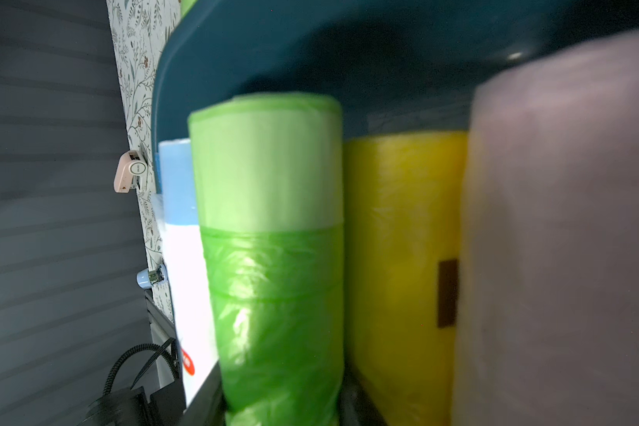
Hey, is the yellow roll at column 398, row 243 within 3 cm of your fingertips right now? nope
